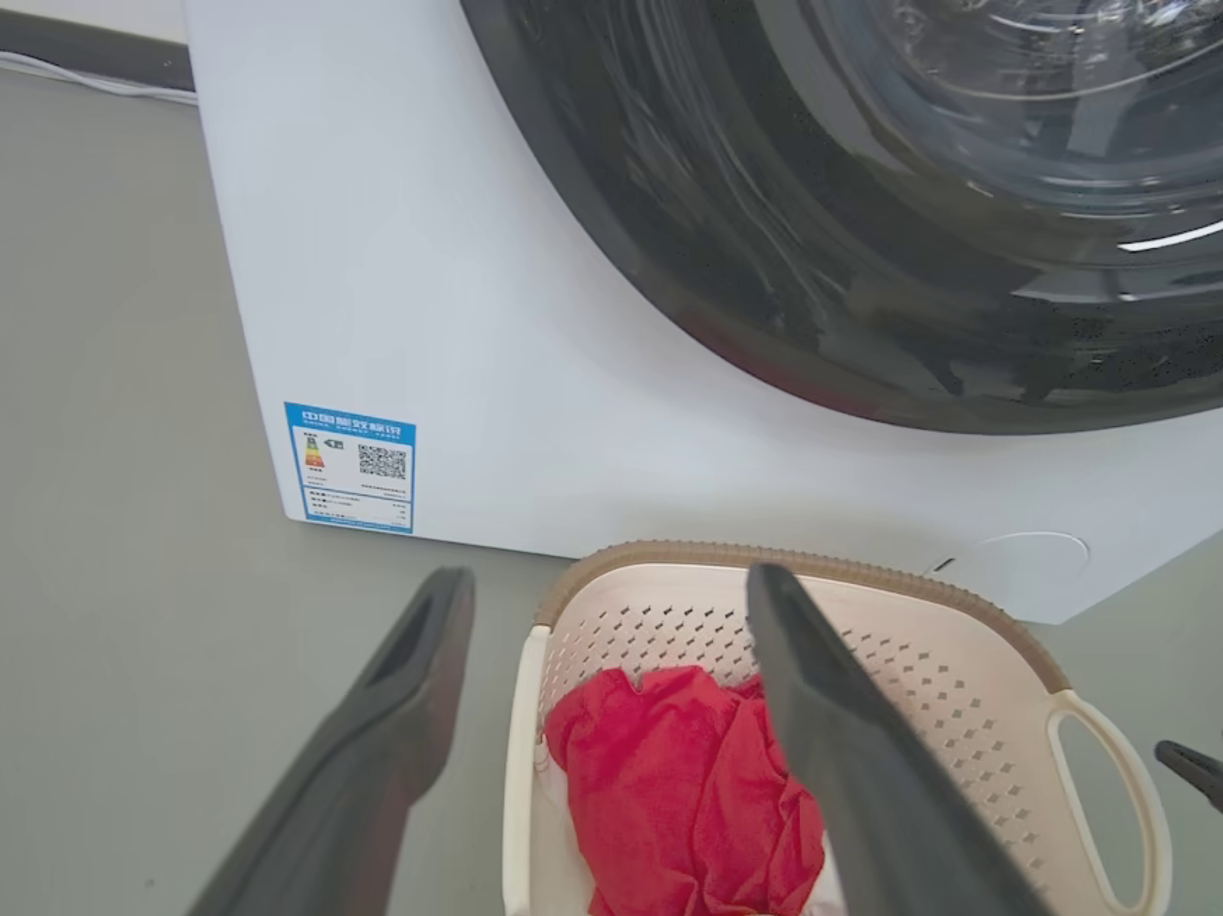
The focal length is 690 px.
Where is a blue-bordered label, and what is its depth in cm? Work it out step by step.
Pixel: (352, 450)
Endpoints: (296, 462), (414, 476)
Apparent size = √((414 - 296)² + (476 - 462)²) = 119 px
Physical size ≈ 7.1 cm
Distance from the camera = focal length · physical size / apparent size = 690 · 7.1 / 119 = 41.2 cm
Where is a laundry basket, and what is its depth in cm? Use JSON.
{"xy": [639, 614], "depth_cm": 38.7}
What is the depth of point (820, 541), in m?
0.43
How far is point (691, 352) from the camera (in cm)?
32.0
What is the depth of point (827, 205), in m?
0.25
